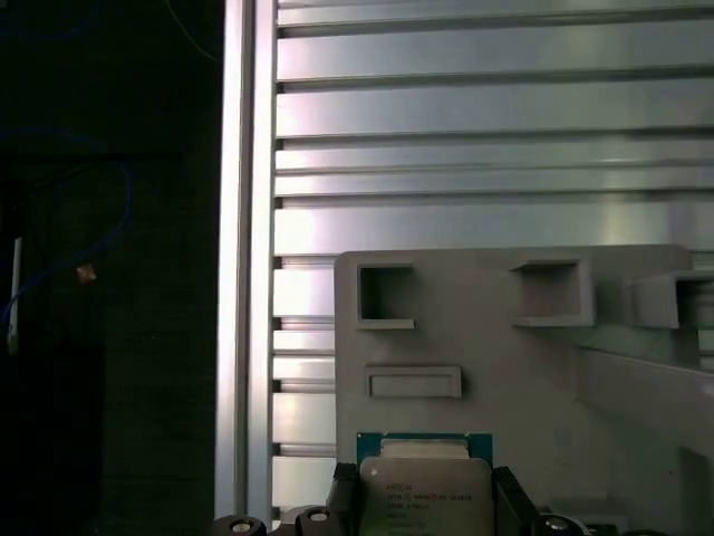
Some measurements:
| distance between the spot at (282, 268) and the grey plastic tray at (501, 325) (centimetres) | 14 |
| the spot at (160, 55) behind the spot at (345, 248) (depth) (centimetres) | 90 |
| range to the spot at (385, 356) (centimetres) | 27 |
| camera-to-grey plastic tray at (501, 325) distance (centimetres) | 27 |
